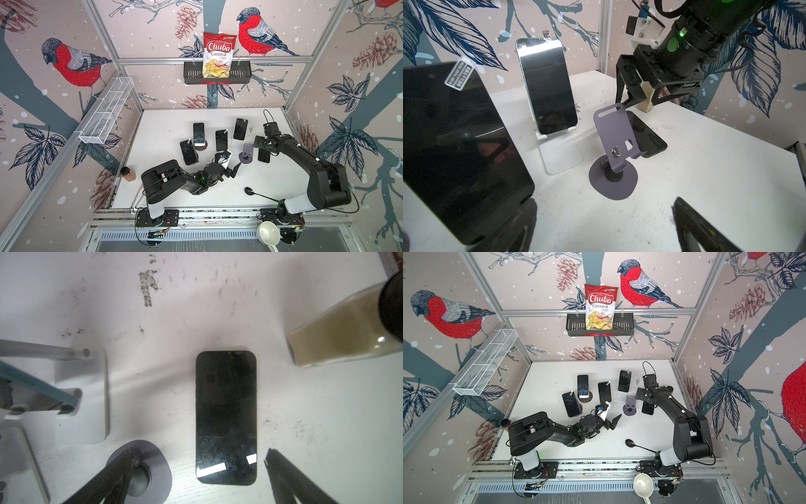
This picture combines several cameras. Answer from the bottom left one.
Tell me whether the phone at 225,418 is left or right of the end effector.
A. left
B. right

B.

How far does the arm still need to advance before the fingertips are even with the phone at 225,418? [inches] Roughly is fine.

3 inches

